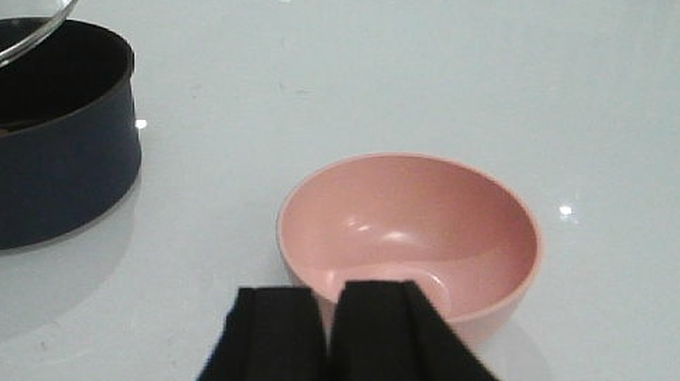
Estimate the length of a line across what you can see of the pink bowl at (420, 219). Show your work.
True size ≈ 13.1 cm
Edge pixels: (277, 227), (539, 261)
Apparent size = √((539 − 277)² + (261 − 227)²) = 264 px
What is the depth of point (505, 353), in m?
0.359
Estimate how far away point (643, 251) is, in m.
0.423
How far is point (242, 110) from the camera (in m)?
0.571
